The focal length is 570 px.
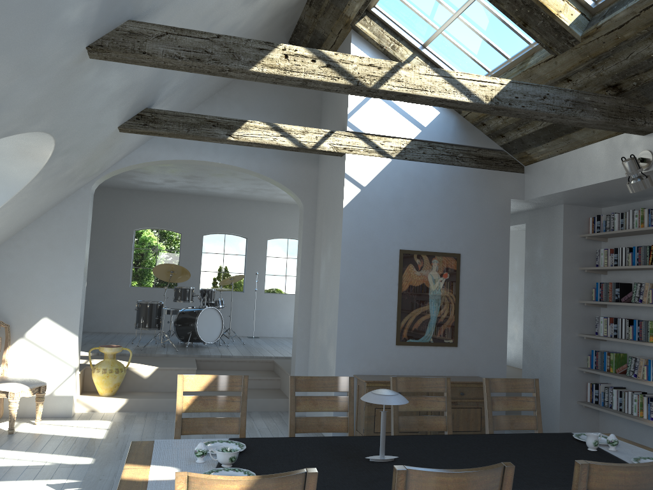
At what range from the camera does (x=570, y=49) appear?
15.4ft

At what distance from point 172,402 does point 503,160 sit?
498cm

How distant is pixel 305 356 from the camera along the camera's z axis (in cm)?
719

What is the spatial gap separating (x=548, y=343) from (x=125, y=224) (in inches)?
334

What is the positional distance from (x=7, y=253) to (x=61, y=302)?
80cm

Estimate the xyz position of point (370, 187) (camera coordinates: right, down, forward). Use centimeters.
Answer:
(49, -63, 620)

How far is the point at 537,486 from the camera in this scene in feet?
8.67

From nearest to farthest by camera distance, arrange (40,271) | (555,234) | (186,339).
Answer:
(40,271) → (555,234) → (186,339)

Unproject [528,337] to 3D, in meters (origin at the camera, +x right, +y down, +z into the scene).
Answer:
(2.61, 1.19, 7.31)

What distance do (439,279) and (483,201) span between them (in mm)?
1062

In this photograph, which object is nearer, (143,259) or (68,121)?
(68,121)

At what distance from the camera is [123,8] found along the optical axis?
3575 mm

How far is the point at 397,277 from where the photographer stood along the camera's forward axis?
20.4 feet

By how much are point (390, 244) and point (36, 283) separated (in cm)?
405

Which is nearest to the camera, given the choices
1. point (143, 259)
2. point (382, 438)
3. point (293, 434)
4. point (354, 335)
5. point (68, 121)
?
point (382, 438)

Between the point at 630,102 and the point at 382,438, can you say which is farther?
the point at 630,102

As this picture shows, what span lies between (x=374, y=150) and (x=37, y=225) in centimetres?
394

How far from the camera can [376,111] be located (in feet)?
20.6

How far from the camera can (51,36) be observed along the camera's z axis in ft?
10.7

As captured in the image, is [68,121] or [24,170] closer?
[68,121]

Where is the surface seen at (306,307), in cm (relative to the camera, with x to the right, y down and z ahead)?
(-26, 80, 724)

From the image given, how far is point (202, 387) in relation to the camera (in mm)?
3749

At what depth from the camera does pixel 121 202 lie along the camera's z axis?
1166 centimetres
